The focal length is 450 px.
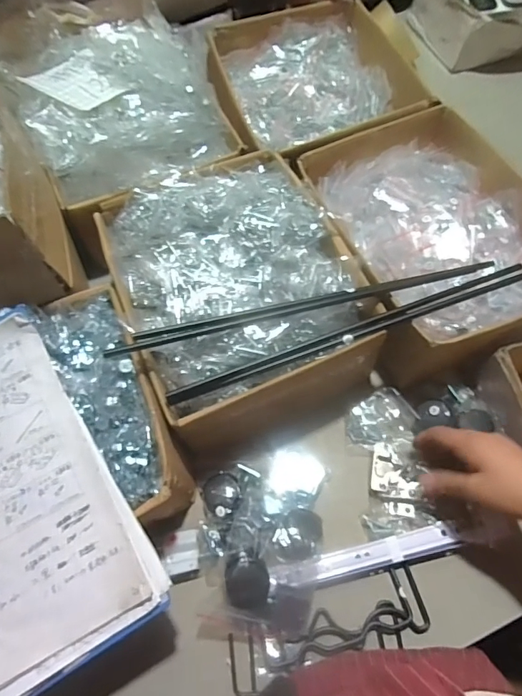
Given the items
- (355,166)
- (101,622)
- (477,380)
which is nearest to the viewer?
(101,622)

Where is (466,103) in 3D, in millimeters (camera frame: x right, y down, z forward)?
(408, -486, 884)

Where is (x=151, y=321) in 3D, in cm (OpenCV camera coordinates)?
(-12.3, -2.9, 49.8)

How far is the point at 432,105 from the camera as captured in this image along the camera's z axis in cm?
63.0

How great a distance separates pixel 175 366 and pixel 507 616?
42.2cm

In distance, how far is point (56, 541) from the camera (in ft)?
1.25

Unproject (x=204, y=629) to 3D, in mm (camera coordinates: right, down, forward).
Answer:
(-58, 291, 461)

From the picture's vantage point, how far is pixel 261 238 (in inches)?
19.36

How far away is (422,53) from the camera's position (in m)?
0.89

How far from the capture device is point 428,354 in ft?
1.56

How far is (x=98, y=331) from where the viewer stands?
490mm

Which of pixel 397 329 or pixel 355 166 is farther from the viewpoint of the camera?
pixel 355 166

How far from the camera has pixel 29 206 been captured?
0.45 metres

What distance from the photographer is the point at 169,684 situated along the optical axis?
508mm

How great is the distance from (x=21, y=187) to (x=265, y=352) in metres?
0.29

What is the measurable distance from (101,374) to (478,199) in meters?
0.54

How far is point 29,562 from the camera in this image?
37.6 cm

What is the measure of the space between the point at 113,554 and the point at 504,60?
1069mm

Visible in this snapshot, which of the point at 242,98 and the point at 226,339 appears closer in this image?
the point at 226,339

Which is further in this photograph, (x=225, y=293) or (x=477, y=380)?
(x=477, y=380)

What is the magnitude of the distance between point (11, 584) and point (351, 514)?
336 millimetres

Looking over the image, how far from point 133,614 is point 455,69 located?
39.63 inches

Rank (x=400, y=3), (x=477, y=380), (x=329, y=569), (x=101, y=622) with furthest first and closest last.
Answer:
(x=400, y=3) > (x=477, y=380) > (x=329, y=569) > (x=101, y=622)
